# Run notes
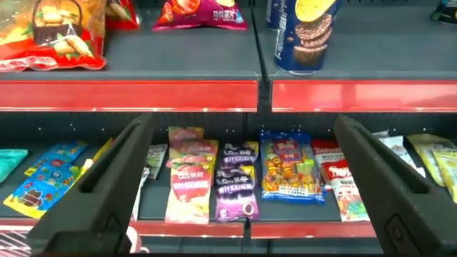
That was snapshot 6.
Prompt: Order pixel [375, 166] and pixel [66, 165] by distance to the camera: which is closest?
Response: pixel [375, 166]

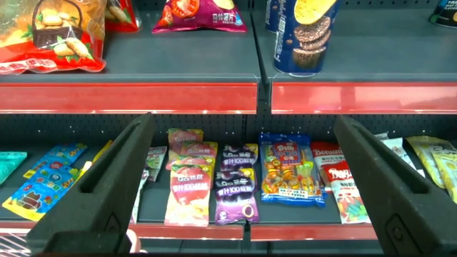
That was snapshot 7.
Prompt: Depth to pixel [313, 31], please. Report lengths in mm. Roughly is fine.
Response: 265

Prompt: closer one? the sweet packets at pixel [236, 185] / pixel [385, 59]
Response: pixel [385, 59]

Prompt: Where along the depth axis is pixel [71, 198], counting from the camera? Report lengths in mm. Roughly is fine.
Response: 78

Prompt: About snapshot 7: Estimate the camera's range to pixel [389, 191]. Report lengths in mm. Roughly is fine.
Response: 82

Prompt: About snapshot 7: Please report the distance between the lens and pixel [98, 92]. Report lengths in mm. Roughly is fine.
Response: 307

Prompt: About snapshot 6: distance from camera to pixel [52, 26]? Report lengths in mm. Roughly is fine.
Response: 310

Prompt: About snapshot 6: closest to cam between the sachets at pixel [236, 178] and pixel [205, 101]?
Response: pixel [205, 101]

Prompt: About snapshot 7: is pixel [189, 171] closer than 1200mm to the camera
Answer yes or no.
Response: Yes

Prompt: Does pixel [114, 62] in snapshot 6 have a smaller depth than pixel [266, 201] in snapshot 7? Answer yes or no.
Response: Yes

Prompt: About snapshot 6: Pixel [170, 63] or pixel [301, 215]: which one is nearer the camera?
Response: pixel [170, 63]

